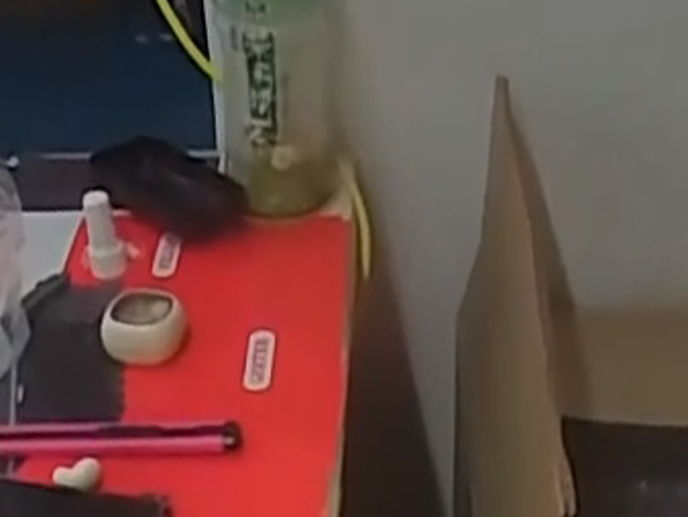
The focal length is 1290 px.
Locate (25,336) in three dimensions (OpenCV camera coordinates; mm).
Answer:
(-164, 41, 658)

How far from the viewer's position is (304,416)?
621mm

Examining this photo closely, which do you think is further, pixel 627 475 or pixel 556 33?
pixel 627 475

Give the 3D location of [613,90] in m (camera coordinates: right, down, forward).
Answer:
(0.171, -0.106, 0.826)

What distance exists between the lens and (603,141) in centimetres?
90.4

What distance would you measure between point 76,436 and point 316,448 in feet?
0.364

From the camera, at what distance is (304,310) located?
68.1 cm

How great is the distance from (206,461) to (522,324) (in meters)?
0.322

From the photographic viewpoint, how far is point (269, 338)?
0.662 meters

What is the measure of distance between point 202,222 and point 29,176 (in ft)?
0.415

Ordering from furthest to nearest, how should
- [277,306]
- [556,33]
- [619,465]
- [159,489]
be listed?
1. [619,465]
2. [556,33]
3. [277,306]
4. [159,489]

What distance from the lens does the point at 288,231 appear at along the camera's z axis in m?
0.747

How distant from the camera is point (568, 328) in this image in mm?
859

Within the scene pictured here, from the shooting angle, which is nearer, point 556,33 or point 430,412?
point 556,33

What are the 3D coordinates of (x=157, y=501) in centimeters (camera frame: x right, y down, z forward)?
(-8.0, 10.5, 55.3)

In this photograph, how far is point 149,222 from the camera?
2.457 feet

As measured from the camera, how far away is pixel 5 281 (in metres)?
0.662

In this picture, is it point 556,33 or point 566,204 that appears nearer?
point 556,33

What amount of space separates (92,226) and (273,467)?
19.4 cm

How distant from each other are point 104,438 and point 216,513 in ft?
0.231

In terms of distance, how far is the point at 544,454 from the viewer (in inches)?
35.45

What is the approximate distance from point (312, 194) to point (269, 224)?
33 millimetres

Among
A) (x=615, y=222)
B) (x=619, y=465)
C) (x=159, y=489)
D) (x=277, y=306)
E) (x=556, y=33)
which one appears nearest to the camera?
(x=159, y=489)
